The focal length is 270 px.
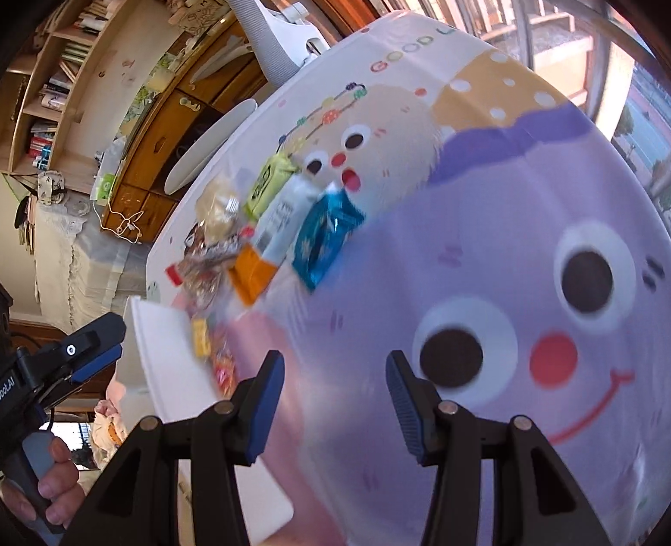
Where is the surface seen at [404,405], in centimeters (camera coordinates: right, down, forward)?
(2.4, 4.6, 8.2)

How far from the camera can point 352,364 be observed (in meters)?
0.18

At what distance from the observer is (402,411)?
3.25 inches

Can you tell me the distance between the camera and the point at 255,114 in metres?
0.32

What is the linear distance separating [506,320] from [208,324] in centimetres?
29.2

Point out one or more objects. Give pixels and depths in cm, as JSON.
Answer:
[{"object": "cartoon-print cloth", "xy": [527, 292], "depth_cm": 12.5}]

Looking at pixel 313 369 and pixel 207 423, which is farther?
pixel 313 369

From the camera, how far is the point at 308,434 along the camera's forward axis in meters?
0.19

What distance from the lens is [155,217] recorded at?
1087 millimetres

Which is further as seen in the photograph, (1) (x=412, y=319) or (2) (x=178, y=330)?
(2) (x=178, y=330)

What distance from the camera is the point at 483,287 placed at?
14.1 cm

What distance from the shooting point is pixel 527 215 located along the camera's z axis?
130 mm

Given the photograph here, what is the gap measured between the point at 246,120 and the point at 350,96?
0.19 m

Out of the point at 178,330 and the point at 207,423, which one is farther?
the point at 178,330

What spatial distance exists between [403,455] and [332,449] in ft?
0.20

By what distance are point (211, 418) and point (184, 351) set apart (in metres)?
0.23

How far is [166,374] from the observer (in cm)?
21.2

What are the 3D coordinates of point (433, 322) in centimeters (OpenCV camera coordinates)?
(6.1, 3.0, 15.4)
